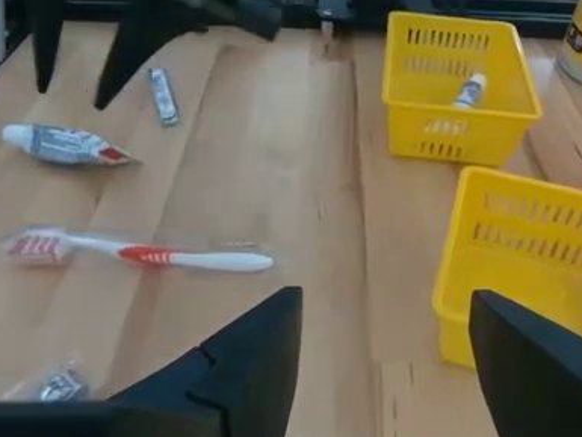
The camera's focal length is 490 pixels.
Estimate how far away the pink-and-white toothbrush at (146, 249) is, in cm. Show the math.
Actual size ≈ 16.5 cm
Endpoints: (2, 244), (263, 254)
Apparent size = √((263 - 2)² + (254 - 244)²) = 261 px
Depth = focal length × actual size / apparent size = 490 × 16.5 / 261 = 31.0 cm
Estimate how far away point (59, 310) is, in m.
0.278
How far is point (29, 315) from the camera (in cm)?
27.4
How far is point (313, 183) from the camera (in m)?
0.363
